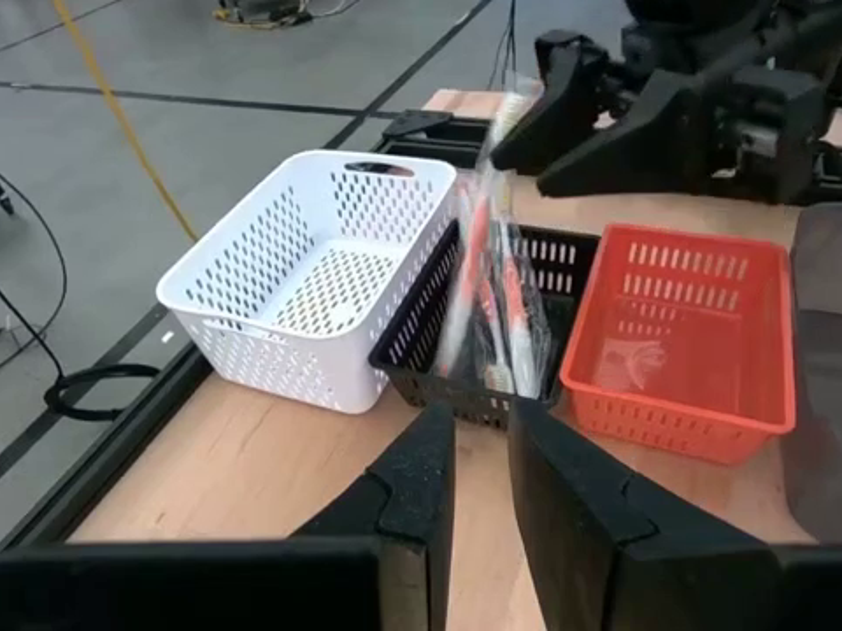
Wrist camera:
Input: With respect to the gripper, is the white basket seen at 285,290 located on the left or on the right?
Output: left
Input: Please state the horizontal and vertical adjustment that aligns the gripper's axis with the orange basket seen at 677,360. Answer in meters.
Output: right: 0.156 meters and down: 0.096 meters
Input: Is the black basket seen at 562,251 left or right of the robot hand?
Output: right
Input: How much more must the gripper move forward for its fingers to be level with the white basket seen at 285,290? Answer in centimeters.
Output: 35.2 centimeters
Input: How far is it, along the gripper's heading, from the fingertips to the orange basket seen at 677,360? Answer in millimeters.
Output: 246 millimeters
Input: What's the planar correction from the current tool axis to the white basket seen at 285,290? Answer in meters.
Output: left: 0.126 meters and down: 0.081 meters
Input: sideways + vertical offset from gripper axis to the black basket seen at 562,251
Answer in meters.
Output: right: 0.087 meters and down: 0.036 meters
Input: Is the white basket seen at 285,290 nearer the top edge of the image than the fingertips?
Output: yes
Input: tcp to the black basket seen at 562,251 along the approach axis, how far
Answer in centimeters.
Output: 30.3 centimeters
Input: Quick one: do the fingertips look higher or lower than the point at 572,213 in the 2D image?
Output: lower
